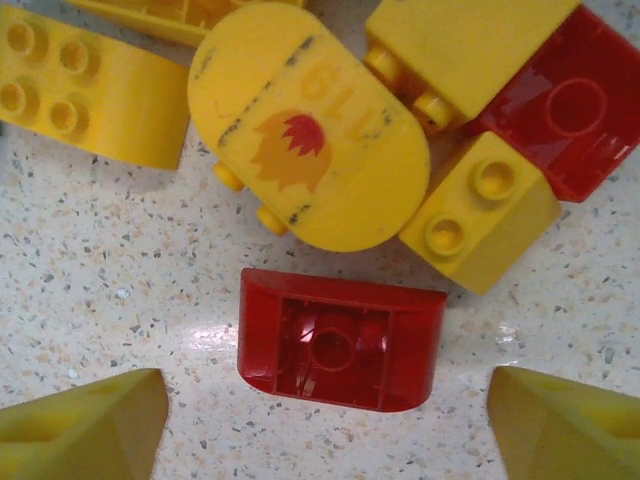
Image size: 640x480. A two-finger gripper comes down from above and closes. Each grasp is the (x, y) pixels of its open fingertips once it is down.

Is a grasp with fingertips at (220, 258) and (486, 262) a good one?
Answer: No

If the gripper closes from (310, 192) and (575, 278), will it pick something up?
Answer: No

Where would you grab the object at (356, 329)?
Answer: [[217, 312], [471, 349]]

